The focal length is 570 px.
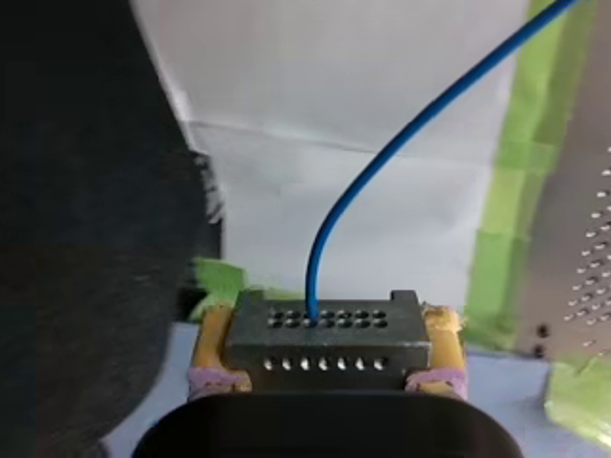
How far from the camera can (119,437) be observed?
81.2cm

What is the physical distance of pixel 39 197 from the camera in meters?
0.41

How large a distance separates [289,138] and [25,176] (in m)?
0.22

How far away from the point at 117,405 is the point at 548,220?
366 millimetres

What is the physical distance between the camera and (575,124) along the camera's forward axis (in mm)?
408

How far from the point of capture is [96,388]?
416 mm

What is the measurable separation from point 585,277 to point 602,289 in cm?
2.1

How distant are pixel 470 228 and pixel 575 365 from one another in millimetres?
193

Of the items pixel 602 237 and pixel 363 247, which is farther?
pixel 363 247

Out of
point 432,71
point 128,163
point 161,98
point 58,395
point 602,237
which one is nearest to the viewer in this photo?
point 58,395

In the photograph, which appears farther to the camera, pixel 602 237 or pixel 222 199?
pixel 222 199

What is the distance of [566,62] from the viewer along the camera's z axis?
0.38m

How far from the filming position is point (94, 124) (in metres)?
0.47

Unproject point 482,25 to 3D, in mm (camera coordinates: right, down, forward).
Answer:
(119, -136, 389)

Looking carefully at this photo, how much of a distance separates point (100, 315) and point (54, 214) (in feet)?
0.26

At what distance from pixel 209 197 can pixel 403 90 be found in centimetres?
25.1

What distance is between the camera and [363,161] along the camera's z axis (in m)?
0.49

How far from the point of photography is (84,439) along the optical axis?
1.368ft

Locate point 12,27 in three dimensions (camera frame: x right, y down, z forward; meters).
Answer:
(-0.205, -0.141, 0.413)

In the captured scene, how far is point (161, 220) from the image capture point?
53.7 centimetres

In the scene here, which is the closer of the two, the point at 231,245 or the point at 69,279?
the point at 69,279

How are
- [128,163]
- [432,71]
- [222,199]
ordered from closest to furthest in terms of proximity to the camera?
[432,71] → [128,163] → [222,199]

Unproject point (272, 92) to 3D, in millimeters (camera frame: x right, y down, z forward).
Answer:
(-28, -116, 495)
